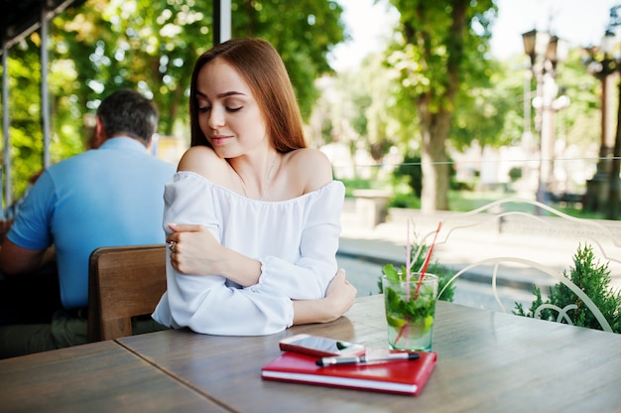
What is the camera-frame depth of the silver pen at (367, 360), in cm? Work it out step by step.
Opposite edges: (315, 363), (419, 356)
Actual size across the view ≈ 17.1 cm
Apparent size = √((419 - 315)² + (363 - 356)²) = 104 px
Focal length ≈ 540 px
Depth = focal length · actual size / apparent size = 540 · 17.1 / 104 = 88.8 cm
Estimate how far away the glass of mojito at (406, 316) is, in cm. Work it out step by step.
Opposite edges: (412, 272), (411, 350)
Actual size across the view ≈ 14.4 cm
Apparent size = √((412 - 411)² + (350 - 272)²) = 78 px
Depth = focal length · actual size / apparent size = 540 · 14.4 / 78 = 99.7 cm
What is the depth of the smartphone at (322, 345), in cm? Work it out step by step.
Opposite edges: (281, 340), (363, 354)
Actual size across the view ≈ 14.9 cm
Apparent size = √((363 - 281)² + (354 - 340)²) = 83 px
Depth = focal length · actual size / apparent size = 540 · 14.9 / 83 = 96.9 cm
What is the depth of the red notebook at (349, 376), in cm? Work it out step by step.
Opposite edges: (261, 372), (431, 373)
Actual size across the view ≈ 26.6 cm
Apparent size = √((431 - 261)² + (373 - 372)²) = 170 px
Depth = focal length · actual size / apparent size = 540 · 26.6 / 170 = 84.5 cm
